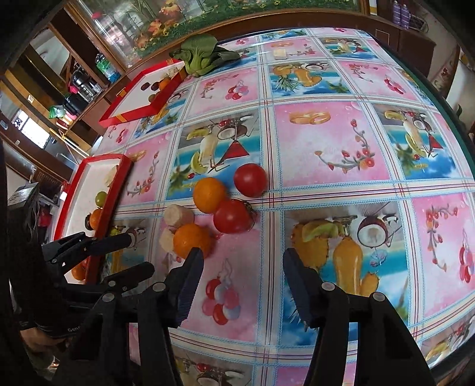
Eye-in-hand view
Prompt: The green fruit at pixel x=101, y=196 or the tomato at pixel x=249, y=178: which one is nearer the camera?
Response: The tomato

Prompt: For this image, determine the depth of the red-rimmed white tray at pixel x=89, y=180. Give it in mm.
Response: 308 millimeters

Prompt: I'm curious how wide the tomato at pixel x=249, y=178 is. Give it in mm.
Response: 32 millimeters

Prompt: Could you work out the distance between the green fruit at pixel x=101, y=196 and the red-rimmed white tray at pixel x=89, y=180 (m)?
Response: 0.135 meters

